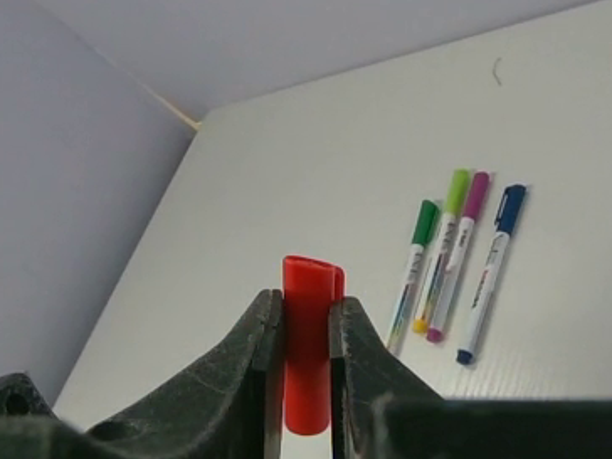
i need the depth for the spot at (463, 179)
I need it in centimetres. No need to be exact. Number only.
52
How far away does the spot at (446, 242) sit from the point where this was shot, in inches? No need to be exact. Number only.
20
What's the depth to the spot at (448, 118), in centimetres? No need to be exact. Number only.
58
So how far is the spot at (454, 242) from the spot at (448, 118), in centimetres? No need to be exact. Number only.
14
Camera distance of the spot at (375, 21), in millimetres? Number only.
658
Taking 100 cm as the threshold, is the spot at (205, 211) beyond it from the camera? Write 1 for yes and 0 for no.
0
